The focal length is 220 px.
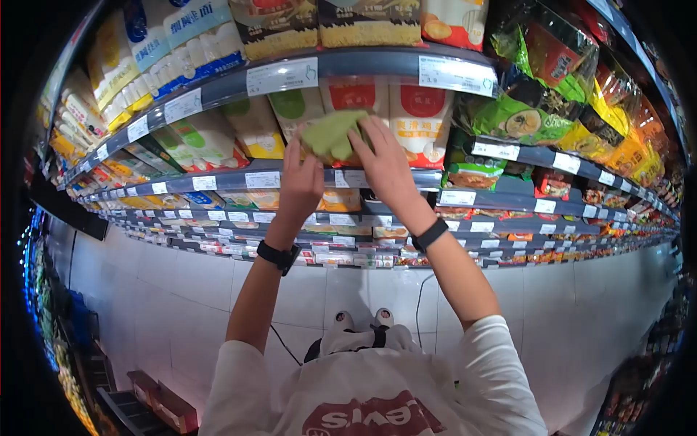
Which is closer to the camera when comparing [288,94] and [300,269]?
[288,94]

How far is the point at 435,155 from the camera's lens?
0.41m

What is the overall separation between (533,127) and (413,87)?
192mm

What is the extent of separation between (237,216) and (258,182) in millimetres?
355

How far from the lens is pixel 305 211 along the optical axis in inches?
15.20

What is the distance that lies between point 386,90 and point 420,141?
4.64 inches

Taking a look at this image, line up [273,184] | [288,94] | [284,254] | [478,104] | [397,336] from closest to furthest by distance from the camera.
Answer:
[478,104]
[288,94]
[284,254]
[273,184]
[397,336]

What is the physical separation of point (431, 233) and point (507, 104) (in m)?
0.23

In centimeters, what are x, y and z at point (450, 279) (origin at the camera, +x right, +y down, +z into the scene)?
(14.7, 9.2, 32.6)

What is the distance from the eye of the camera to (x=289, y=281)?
1494 mm

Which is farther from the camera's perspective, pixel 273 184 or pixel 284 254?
pixel 273 184

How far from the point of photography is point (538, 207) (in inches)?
20.22

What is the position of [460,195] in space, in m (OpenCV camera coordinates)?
(0.254, -0.064, 0.513)

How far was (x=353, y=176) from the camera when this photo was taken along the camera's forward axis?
1.543 ft

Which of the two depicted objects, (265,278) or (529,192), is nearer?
(265,278)

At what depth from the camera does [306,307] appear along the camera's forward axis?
1475mm

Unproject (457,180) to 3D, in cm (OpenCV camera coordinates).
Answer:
(22.4, -9.4, 46.9)

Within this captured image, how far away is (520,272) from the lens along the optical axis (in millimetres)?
1460

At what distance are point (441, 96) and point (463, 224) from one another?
54.3 centimetres

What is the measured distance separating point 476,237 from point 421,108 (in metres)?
0.83

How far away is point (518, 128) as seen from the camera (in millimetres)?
236

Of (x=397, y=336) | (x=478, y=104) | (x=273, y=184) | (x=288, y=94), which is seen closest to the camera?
(x=478, y=104)

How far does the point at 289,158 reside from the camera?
1.214ft
